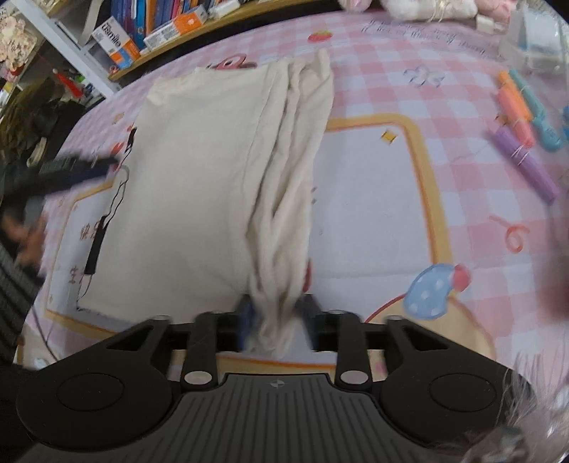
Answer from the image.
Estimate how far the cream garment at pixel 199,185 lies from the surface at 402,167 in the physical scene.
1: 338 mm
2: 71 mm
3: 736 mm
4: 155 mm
4
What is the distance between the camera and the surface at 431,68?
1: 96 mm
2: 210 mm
2
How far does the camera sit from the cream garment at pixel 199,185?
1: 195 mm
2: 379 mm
1
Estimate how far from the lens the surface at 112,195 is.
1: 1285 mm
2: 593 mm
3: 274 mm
3
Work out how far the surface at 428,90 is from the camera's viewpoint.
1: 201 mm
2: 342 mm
1
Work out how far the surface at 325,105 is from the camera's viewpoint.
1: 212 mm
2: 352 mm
1
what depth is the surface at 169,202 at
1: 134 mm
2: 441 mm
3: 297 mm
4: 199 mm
4
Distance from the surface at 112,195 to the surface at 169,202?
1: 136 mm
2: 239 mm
1
